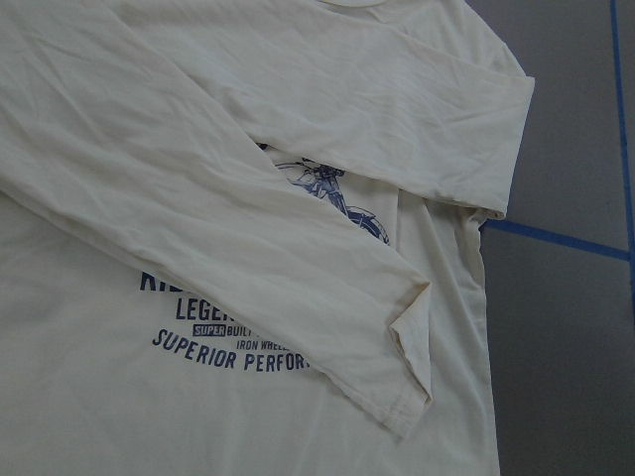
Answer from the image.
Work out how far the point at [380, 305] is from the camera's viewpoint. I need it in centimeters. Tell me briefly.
The camera sees the point at [380, 305] at a depth of 32.7 cm.
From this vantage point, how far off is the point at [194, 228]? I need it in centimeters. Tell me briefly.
The depth of the point at [194, 228] is 28.3 cm.
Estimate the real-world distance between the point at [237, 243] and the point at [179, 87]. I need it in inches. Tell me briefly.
Measured in 3D, the distance from the point at [237, 243] to the point at [179, 87] is 4.2 in.
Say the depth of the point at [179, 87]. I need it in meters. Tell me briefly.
The point at [179, 87] sits 0.295 m from the camera.
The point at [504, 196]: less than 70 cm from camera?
yes
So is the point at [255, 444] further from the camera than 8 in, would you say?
yes
